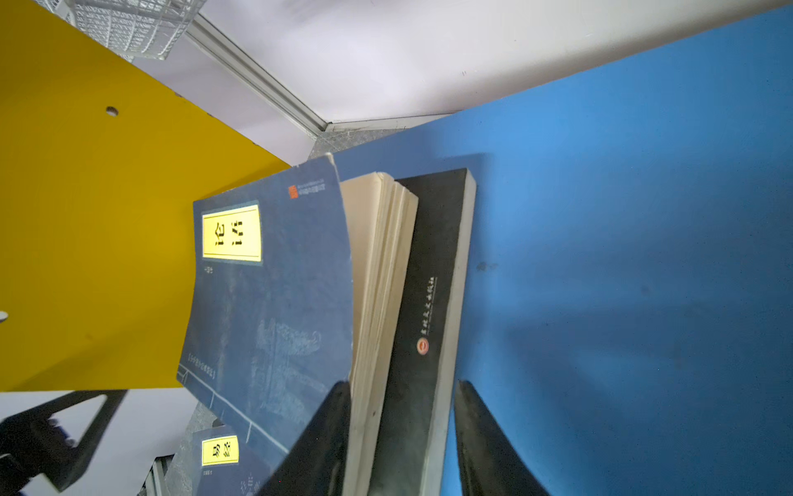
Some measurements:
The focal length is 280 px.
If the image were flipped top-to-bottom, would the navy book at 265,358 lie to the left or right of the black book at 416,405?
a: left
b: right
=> a
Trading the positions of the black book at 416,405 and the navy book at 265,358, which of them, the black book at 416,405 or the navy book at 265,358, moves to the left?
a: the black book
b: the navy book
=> a
